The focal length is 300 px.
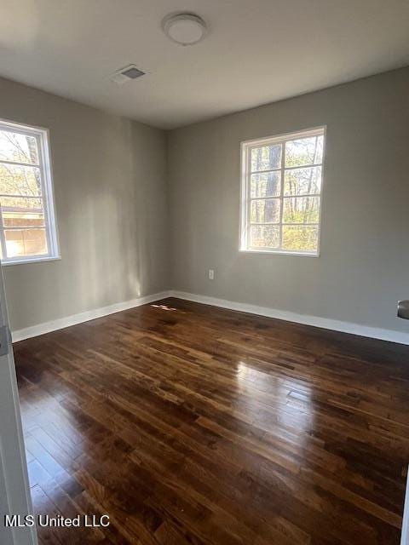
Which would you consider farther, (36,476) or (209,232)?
(209,232)

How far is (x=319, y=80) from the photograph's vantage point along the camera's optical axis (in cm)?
299

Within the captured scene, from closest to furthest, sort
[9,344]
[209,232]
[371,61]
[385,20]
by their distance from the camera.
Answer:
[9,344]
[385,20]
[371,61]
[209,232]

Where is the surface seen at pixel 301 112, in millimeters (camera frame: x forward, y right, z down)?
(3371, 1103, -1822)

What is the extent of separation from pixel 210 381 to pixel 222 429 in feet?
1.77

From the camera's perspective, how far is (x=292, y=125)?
3.45 metres

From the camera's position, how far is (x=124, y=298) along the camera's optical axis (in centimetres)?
432

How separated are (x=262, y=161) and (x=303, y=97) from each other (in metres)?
0.82

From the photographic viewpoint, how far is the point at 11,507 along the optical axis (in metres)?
0.68

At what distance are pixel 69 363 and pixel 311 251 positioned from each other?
288cm

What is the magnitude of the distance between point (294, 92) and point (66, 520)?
3972 mm

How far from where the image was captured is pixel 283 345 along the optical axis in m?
3.02

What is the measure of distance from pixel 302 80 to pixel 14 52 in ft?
8.57

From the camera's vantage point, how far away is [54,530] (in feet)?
4.00

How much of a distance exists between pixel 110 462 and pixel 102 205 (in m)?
3.13

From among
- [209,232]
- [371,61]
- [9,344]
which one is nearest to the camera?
[9,344]

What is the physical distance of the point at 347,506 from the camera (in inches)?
51.6

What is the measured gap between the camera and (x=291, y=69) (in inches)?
108

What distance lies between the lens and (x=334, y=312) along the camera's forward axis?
344 centimetres

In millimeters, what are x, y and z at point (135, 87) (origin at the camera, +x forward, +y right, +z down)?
(3111, -731, -1950)

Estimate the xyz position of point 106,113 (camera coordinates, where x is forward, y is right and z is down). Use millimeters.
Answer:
(3807, -1256, -2046)

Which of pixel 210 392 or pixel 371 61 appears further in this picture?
pixel 371 61
